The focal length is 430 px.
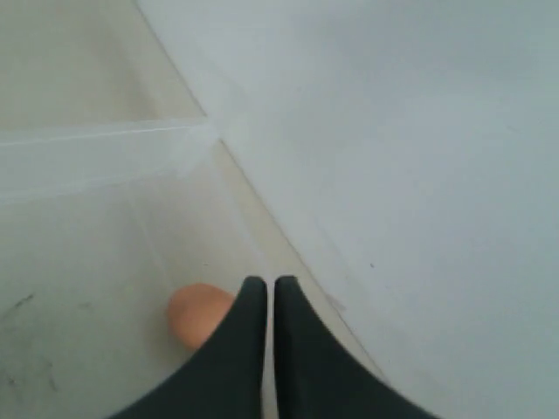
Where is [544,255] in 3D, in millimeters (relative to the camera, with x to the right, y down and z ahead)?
(174, 42, 284)

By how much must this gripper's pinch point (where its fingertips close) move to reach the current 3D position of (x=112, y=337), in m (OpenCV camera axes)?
(-0.110, 0.065, 0.169)

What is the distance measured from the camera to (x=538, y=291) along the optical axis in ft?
0.959

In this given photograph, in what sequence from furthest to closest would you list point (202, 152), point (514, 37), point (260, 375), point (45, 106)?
point (202, 152)
point (45, 106)
point (514, 37)
point (260, 375)

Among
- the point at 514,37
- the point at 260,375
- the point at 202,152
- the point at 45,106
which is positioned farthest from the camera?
the point at 202,152

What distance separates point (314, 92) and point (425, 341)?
23.0 cm

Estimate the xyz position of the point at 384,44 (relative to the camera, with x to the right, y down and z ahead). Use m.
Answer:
(0.079, -0.110, 0.321)

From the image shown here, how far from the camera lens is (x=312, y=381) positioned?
0.069 meters

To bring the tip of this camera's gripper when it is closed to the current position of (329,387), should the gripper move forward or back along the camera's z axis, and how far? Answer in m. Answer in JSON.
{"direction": "back", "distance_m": 0.052}

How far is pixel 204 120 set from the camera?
0.461 m

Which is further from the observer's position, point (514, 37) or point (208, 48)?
point (208, 48)

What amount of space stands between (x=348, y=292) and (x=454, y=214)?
0.424 feet

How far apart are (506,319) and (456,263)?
5.1 cm

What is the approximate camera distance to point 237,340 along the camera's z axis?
0.083 m

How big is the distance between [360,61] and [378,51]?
0.017 meters

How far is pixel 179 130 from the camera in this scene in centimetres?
38.0

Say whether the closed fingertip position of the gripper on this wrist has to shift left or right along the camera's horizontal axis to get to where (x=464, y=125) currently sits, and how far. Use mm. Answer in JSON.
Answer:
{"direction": "right", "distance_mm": 128}

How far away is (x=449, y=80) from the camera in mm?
297

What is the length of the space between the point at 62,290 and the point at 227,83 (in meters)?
0.247

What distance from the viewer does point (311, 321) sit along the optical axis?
0.297 feet

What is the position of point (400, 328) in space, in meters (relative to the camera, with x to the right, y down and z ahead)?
(0.105, 0.118, 0.373)

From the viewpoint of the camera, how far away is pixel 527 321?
0.303 m

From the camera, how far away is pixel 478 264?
315 millimetres

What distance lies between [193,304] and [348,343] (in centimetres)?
17.3

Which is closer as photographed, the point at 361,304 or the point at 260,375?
the point at 260,375

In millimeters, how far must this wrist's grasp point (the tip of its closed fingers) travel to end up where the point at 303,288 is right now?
294

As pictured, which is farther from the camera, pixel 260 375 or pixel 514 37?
pixel 514 37
